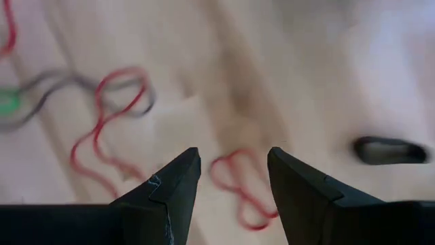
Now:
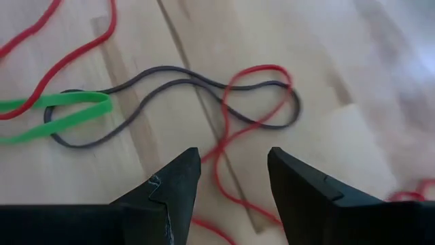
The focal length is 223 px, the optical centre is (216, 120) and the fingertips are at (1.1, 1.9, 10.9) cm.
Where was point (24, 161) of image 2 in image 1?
out of view
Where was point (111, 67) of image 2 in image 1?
[18, 70]
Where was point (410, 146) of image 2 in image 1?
[234, 126]
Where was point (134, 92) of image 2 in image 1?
[37, 89]
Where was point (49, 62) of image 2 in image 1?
out of view
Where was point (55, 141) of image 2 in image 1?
out of view
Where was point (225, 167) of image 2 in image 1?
[103, 140]
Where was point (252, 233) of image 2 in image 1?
[121, 180]
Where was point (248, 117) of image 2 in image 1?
[117, 105]
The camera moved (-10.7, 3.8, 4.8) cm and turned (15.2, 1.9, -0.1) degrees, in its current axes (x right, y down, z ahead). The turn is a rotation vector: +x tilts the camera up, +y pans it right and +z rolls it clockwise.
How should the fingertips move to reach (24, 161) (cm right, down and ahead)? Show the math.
In image 1: out of view, so can't triangulate
Depth by eye ≈ 11.9 cm
Right of the camera ≈ -10.4 cm
Down from the camera ≈ 2.2 cm
From the fingertips = (right, down, depth) - fingertips = (-10.4, 2.2, 11.9) - (1.1, 1.9, 10.9) = (-11.5, 0.3, 1.0) cm
Would the fingertips close on that exact spot? no
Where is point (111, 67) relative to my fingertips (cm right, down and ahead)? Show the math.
In image 1: (18, 70)
Lens distortion: small
Without the rotation = (18, 70) rotated by (-15.2, -1.9, 0.1) degrees = (9, 129)
Disparity in x = 9 - 111 = -102 px
Pixels from centre = 9 - 216 = -207 px
Depth = (focal length * move right - pixels from centre * move ahead) / disparity = (223 * (-10.7) - (-207) * 4.8) / (-102) = (-2386.1 - (-993.6)) / (-102) = -1392.5 / (-102) = 13.7 cm
Right of the camera = (x - centre x) * depth / focal length = (111 - 216) * 13.7 / 223 = -6.5 cm
Down from the camera = (y - centre y) * depth / focal length = (67 - 120) * 13.7 / 223 = -3.3 cm
From the fingertips = (right, down, depth) - fingertips = (-6.5, -3.3, 13.7) - (1.1, 1.9, 10.9) = (-7.6, -5.2, 2.8) cm
Would the fingertips close on that exact spot? no
